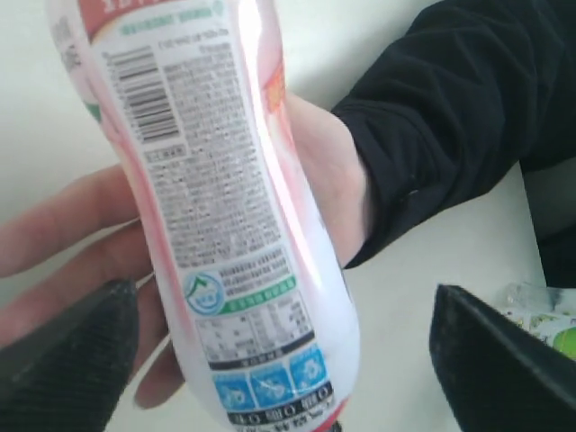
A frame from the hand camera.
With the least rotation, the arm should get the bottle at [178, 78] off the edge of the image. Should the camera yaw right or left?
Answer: Right
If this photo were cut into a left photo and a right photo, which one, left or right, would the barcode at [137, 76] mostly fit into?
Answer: Left
